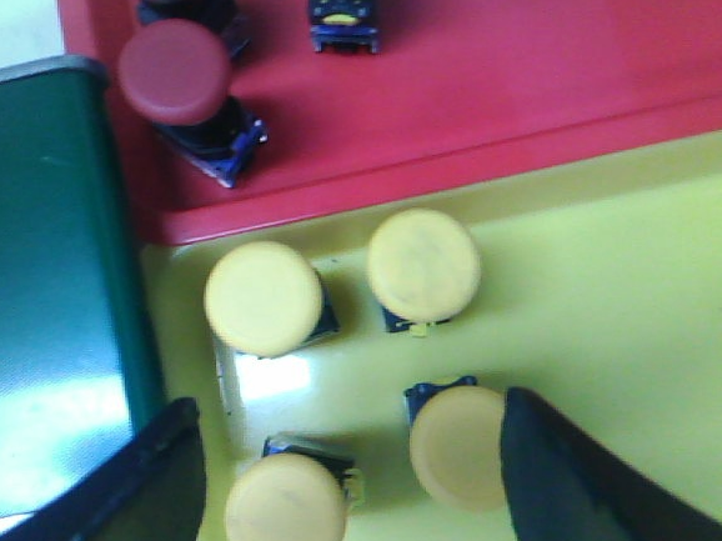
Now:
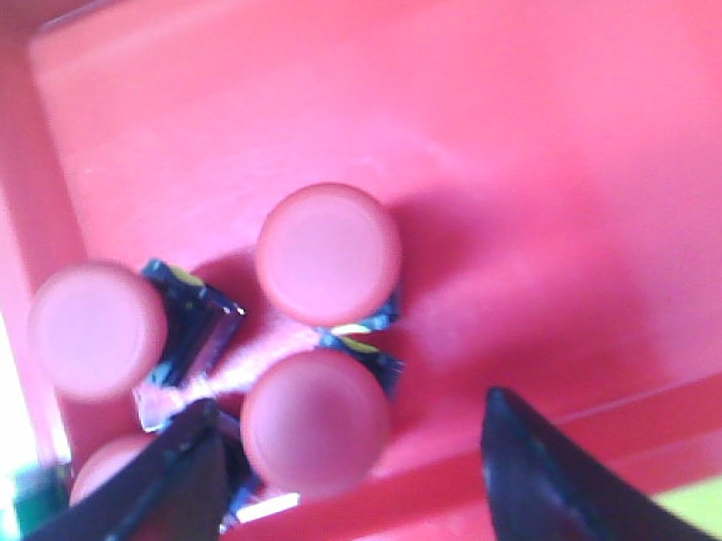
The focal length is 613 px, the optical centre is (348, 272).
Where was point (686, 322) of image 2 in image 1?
[591, 83]
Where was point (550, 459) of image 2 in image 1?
on the gripper
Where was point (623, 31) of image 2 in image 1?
out of view
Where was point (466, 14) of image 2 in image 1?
out of view
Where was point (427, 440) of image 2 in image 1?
[388, 150]
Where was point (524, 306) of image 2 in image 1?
[474, 60]
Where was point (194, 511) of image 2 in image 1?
on the gripper
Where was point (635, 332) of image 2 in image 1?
[553, 86]
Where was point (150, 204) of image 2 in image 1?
out of view
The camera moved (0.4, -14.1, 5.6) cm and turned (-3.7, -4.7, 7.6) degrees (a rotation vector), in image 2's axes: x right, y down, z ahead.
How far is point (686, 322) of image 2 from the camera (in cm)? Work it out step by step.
Match in image 1: (591, 83)
Lens distortion: small
Without the rotation = (591, 83) rotated by (3.7, 4.7, -7.6) degrees = (626, -5)
Parallax in y = -5 - 322 = -327 px
Pixels from centre = -5 - 272 = -277 px
Depth = (focal length * move down - pixels from centre * move ahead) / parallax = (613 * (-14.1) - (-277) * 5.6) / (-327) = (-8643.3 - (-1551.2)) / (-327) = -7092.1 / (-327) = 21.7 cm
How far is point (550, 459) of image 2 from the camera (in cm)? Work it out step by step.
Match in image 1: it moves with the camera, so can't triangulate
Depth by eye ~ 8.7 cm
